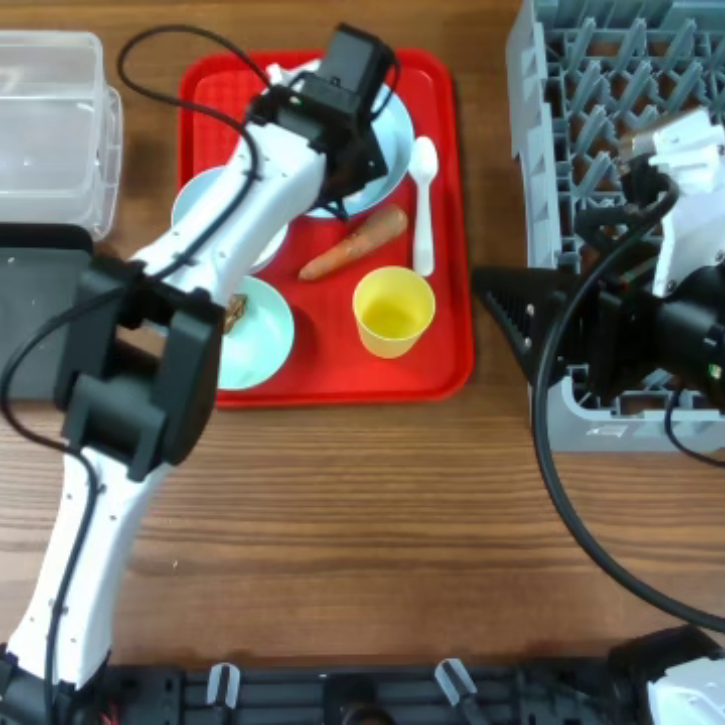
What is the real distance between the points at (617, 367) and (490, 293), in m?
0.084
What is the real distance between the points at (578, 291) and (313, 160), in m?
0.270
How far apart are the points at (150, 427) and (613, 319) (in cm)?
29.2
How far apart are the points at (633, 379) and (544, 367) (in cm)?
5.1
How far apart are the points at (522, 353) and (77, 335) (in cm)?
27.2
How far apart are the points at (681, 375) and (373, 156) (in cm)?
46.8
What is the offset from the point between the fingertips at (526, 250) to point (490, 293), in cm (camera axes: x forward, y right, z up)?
-2.9, -2.7, -2.7
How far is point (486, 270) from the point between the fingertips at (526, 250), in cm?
5.1
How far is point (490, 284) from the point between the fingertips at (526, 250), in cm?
5.4
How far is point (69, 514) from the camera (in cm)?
62.9
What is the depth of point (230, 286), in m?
0.602
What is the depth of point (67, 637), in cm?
66.0
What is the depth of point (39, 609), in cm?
66.0
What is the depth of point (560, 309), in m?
0.446
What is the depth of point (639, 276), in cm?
45.3
